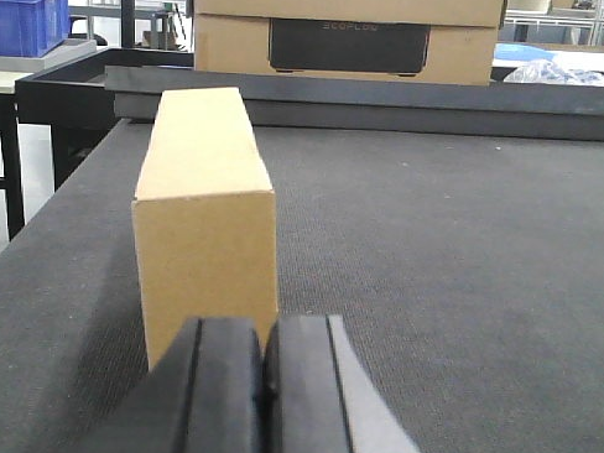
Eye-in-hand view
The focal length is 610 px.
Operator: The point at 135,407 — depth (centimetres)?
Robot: 8.6 centimetres.
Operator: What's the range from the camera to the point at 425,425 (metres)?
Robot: The point at 425,425 sits about 0.356 metres away.
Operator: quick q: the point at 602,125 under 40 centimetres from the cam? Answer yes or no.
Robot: no
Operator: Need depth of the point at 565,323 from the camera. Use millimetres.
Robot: 470 millimetres.
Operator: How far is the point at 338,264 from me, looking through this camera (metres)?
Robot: Around 0.530 metres.
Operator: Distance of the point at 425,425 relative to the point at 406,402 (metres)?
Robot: 0.019 metres
